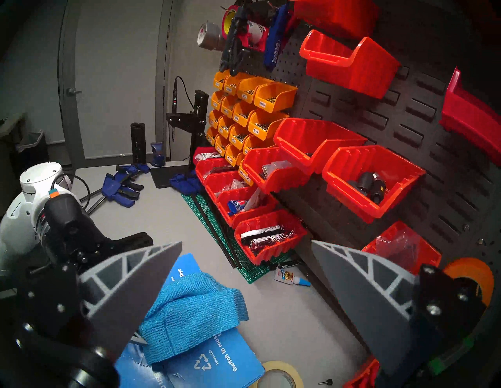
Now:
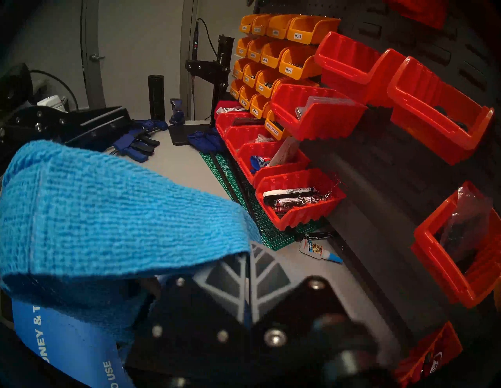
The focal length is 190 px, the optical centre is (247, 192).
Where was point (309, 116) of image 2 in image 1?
[272, 178]
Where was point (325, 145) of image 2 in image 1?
[288, 189]
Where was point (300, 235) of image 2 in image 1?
[274, 265]
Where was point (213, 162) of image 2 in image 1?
[194, 203]
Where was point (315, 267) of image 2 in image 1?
[289, 292]
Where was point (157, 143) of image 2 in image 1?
[141, 187]
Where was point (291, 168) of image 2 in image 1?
[262, 211]
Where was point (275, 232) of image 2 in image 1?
[253, 265]
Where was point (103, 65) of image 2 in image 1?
[79, 99]
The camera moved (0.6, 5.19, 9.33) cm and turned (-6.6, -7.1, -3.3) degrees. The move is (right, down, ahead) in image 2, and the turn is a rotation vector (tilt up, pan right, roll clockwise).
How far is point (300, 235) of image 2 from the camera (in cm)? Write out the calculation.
Same point in image 1: (274, 265)
Lens distortion: small
Corrected for the turn = (274, 265) rotated by (6.6, 7.1, 3.3) degrees = (293, 244)
Shift in y = 244 - 235 = 9 px, too small to triangulate
Depth ≈ 48.0 cm
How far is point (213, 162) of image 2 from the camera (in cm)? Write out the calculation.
Same point in image 1: (194, 203)
Lens distortion: small
Corrected for the turn = (194, 203) rotated by (6.6, 7.1, 3.3) degrees = (219, 179)
Shift in y = 179 - 162 = 17 px
Pixels from centre = 179 - 192 = -13 px
Depth = (focal length * move down - pixels from centre * move ahead) / shift = (190 * 5.19 - (-13) * 9.33) / 17 = (986.1 - (-121.29)) / 17 = 1107.39 / 17 = 65.1 cm
